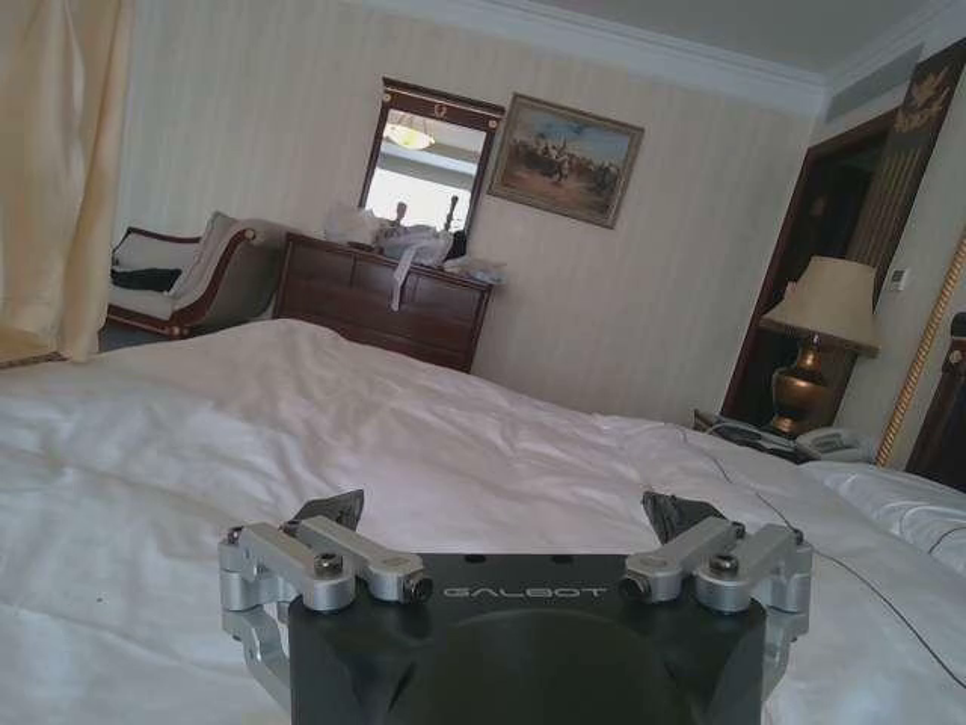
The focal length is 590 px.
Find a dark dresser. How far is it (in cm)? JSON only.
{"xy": [337, 286], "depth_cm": 328.0}
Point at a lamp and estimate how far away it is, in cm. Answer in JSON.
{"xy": [826, 310], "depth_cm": 221.0}
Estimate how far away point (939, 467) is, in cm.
178.4
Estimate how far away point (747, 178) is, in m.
3.510
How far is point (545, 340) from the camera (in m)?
3.736
